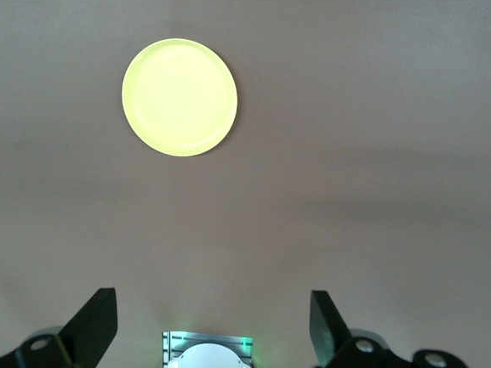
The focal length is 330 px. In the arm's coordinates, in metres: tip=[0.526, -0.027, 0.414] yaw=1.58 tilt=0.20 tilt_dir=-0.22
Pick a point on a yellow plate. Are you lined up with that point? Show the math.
Yellow plate: at (179, 92)
Going straight down, the gripper lands at: (240, 138)
Offset right in the picture ≈ -0.100 m
Offset up in the picture ≈ 0.079 m
Picture right, in the arm's axes = (cos(yaw), sin(yaw)) = (cos(1.58), sin(1.58)) = (-0.009, 1.000)
Picture up, in the arm's axes = (-sin(yaw), cos(yaw)) = (-1.000, -0.009)
Move = offset right · picture right + offset up · picture up = -0.100 · (-0.009, 1.000) + 0.079 · (-1.000, -0.009) = (-0.078, -0.101) m
New position = tip + move = (0.526, -0.027) + (-0.078, -0.101) = (0.448, -0.128) m
Length of the move = √((-0.078)² + (-0.101)²) = 0.128 m
Lined up (within 0.02 m)? 0.128 ≥ 0.02, so no
